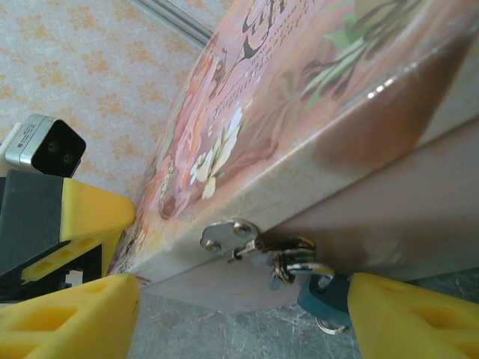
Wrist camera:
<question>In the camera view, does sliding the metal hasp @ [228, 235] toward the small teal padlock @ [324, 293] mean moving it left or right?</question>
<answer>right</answer>
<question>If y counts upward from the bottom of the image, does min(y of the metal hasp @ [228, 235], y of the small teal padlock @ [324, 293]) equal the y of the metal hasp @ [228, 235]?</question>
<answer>no</answer>
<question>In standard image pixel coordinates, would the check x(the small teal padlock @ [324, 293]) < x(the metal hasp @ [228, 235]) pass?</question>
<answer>no</answer>
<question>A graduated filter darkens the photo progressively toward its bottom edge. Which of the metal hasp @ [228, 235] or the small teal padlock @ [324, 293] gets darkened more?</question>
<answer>the small teal padlock</answer>
